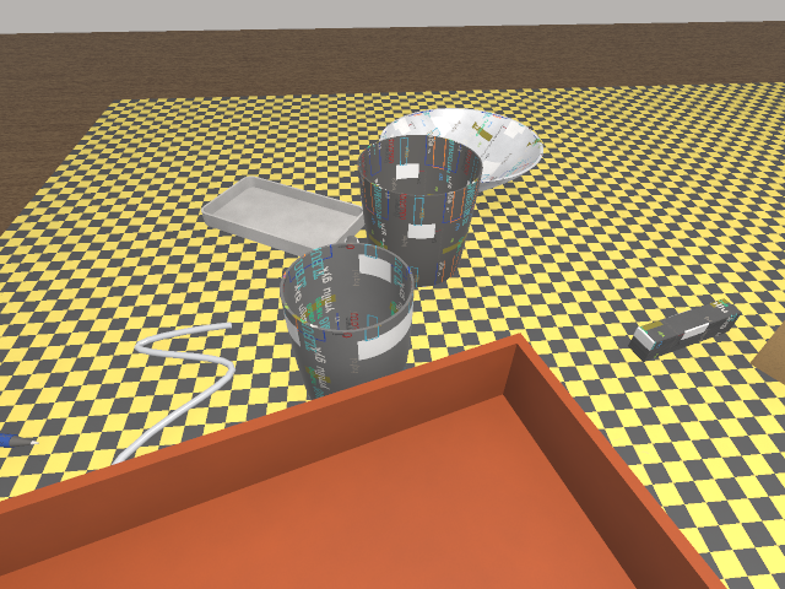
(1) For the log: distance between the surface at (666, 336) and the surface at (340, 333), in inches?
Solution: 9.2
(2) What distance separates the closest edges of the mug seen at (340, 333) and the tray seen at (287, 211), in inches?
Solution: 2.6
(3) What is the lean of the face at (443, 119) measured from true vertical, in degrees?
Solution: 44
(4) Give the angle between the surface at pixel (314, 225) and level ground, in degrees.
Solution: 0
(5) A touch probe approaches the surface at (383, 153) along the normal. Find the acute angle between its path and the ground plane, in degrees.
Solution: 3
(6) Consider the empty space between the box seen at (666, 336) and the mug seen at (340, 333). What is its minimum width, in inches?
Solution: 6.5
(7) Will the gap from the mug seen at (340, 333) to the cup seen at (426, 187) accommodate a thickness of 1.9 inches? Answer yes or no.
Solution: No.
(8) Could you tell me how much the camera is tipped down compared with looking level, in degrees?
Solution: 43
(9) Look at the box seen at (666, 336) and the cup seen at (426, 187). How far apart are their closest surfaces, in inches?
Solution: 5.6
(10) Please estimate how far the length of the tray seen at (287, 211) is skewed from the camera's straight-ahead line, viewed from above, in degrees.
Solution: 65
